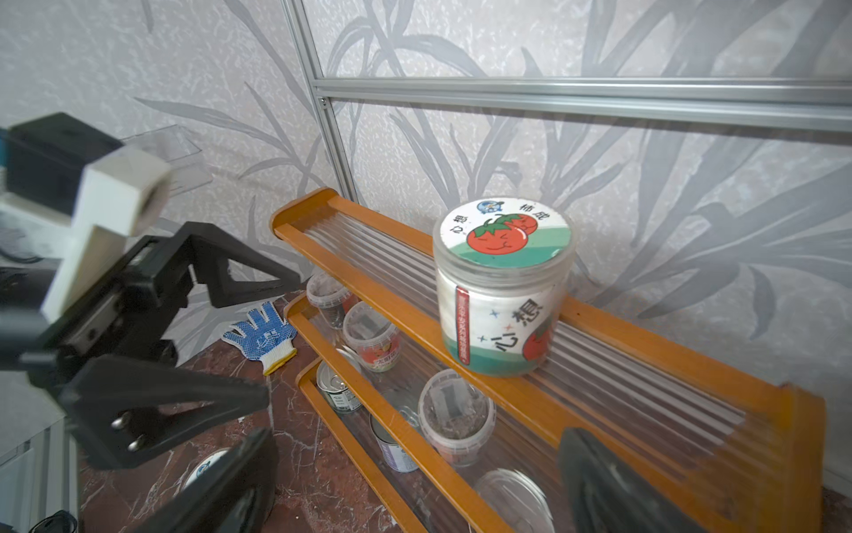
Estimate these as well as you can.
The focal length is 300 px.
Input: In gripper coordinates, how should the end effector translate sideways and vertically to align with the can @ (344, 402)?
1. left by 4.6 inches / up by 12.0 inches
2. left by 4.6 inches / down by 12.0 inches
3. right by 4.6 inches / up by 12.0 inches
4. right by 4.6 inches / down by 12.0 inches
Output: 2
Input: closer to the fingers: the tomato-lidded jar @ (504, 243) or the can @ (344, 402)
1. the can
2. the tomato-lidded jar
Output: 2
